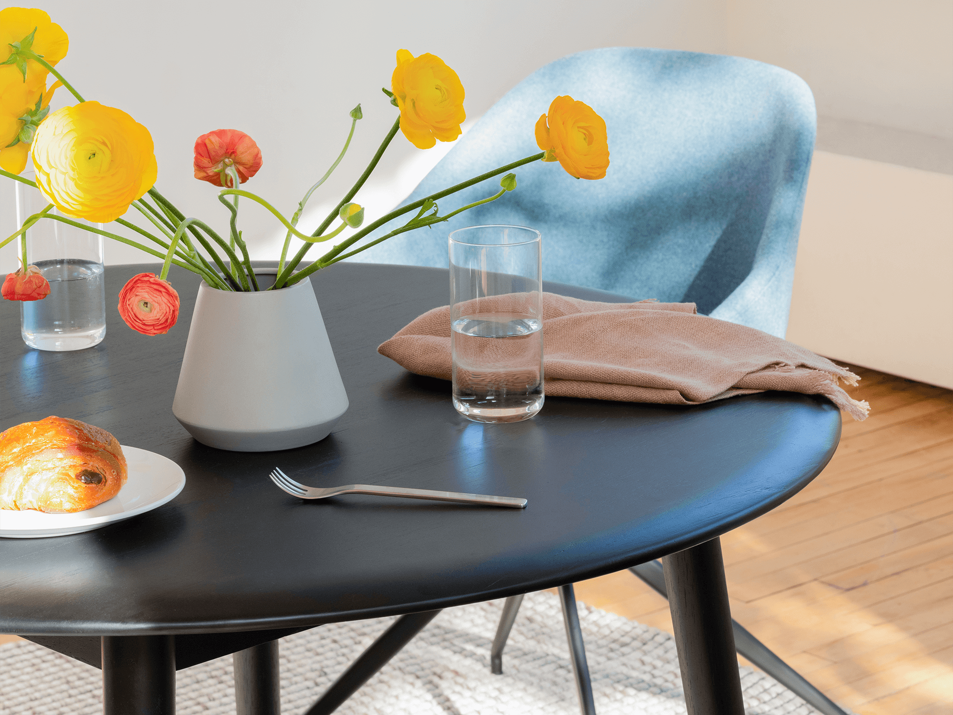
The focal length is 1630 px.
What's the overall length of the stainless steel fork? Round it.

About 17 centimeters

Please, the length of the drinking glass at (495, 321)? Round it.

About 14 centimeters

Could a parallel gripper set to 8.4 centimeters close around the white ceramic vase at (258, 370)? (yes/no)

No

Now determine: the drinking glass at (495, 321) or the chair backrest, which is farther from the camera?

The chair backrest

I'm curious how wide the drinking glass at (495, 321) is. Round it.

About 7 centimeters

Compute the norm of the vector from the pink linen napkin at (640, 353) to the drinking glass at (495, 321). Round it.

About 16 centimeters

